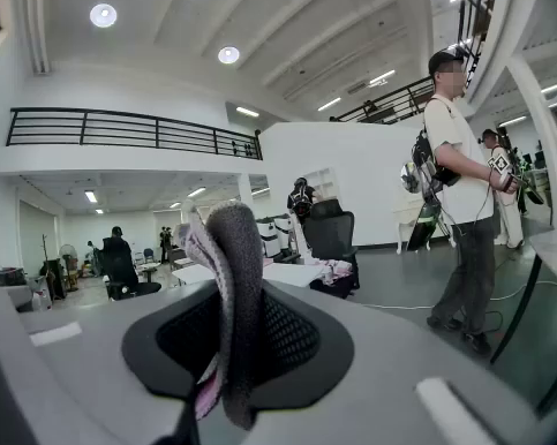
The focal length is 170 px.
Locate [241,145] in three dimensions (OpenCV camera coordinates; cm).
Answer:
(-107.3, -232.0, 484.2)

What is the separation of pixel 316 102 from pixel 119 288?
32.045 feet

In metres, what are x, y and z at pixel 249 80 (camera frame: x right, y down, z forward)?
(-0.899, -5.389, 5.247)

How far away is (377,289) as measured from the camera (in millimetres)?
2101

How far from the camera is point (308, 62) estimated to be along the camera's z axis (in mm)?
4980

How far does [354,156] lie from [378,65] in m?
5.911

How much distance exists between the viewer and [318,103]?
7.549 m

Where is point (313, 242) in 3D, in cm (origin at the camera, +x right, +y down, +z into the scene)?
(36.9, 21.6, 188.8)

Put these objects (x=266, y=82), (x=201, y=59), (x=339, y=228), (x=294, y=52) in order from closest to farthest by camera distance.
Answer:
(x=339, y=228), (x=201, y=59), (x=294, y=52), (x=266, y=82)

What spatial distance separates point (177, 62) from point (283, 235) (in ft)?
18.653

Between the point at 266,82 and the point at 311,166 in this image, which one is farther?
the point at 266,82

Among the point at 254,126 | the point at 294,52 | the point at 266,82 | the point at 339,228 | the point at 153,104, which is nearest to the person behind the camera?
the point at 339,228

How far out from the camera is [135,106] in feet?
8.164

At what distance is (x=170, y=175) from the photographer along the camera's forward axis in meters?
3.809

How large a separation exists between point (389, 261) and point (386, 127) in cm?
255.8

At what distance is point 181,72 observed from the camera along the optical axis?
3.237m

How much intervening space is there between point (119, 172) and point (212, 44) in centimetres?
479.3

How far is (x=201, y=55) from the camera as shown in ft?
11.931

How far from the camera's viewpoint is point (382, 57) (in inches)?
187.00

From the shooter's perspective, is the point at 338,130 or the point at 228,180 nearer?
the point at 338,130

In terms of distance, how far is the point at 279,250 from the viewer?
409.2 centimetres

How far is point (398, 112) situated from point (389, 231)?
3.590 meters

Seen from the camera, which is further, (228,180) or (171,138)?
(228,180)
